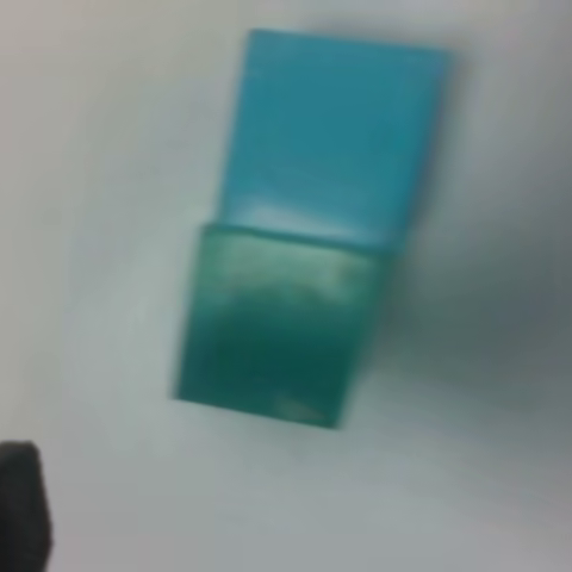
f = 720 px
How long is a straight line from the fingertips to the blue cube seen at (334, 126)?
7.0 cm

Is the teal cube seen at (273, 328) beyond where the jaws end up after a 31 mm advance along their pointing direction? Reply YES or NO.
YES

